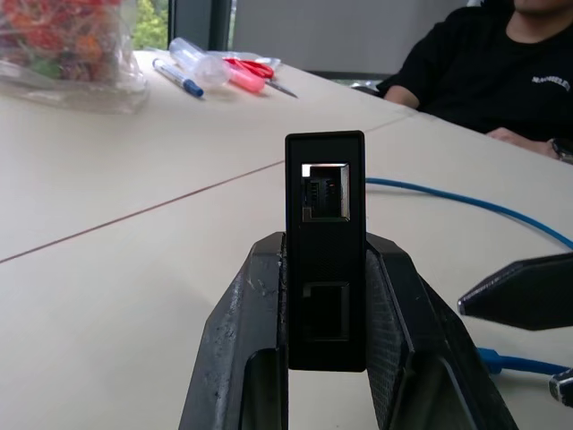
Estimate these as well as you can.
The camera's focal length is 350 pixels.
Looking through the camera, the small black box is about 0.080 m away.
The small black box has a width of 0.018 m.
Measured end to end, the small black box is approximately 0.055 m.
